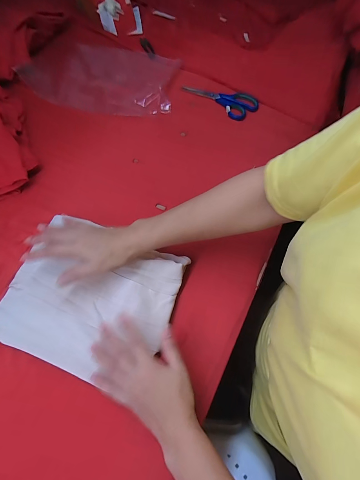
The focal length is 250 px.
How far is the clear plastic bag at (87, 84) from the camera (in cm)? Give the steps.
Edge pixels: (15, 69), (166, 88)
Actual span across the view ~ 36.4 cm
Apparent span = sqrt((166 - 15)**2 + (88 - 69)**2) = 152 px
Distance from the camera = focal length * actual span / apparent span = 250 * 36.4 / 152 = 59.9 cm
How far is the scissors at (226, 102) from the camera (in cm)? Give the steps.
Edge pixels: (182, 89), (254, 97)
Actual span across the view ~ 16.8 cm
Apparent span = sqrt((254 - 182)**2 + (97 - 89)**2) = 72 px
Distance from the camera = focal length * actual span / apparent span = 250 * 16.8 / 72 = 58.3 cm
